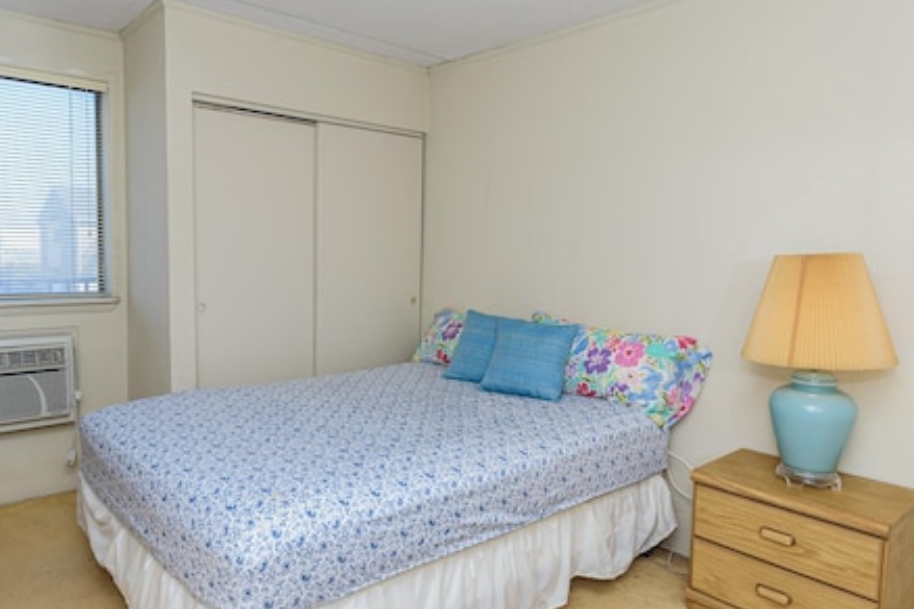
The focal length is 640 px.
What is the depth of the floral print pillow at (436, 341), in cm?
359.4
